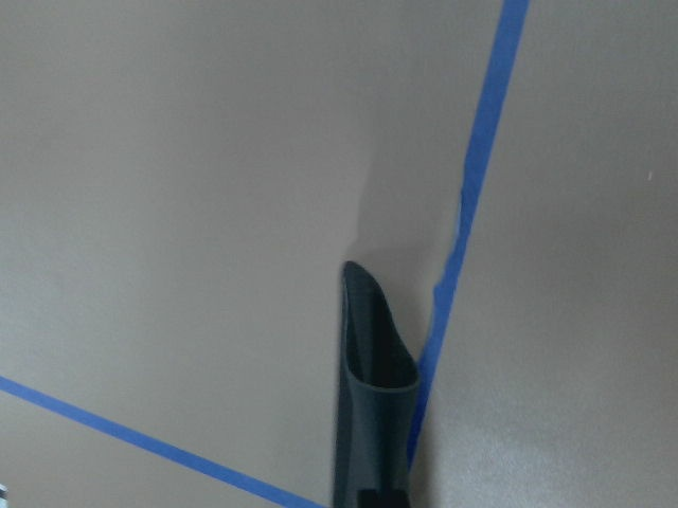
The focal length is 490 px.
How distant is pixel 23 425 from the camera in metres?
0.33

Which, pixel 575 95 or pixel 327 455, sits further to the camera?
pixel 327 455

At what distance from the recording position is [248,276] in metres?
0.26

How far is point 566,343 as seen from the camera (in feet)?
0.71

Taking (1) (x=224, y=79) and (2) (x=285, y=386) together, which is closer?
(1) (x=224, y=79)

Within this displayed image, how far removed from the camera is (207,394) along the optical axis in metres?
0.28

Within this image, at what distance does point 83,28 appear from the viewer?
10.21 inches

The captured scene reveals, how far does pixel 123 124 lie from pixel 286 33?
10.4cm

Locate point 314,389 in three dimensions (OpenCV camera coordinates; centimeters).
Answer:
(-1.3, 7.3, 25.9)

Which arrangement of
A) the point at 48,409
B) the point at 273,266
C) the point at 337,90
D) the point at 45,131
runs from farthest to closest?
1. the point at 48,409
2. the point at 45,131
3. the point at 273,266
4. the point at 337,90

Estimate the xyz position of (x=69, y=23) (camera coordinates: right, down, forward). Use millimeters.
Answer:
(-145, -123, 261)

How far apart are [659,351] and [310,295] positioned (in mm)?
158

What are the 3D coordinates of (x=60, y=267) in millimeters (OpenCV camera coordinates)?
(-169, 9, 296)

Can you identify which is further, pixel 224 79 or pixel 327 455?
pixel 327 455

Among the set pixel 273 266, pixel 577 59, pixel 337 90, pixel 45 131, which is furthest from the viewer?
pixel 45 131

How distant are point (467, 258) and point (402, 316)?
0.04m

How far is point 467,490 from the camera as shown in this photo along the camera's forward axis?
24.3cm

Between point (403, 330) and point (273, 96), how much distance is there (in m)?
0.13

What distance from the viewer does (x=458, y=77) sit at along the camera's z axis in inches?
8.27

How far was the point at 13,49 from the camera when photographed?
276 millimetres

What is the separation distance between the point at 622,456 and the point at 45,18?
1.198ft

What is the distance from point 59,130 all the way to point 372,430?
0.25 m

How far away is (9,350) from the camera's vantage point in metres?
0.32
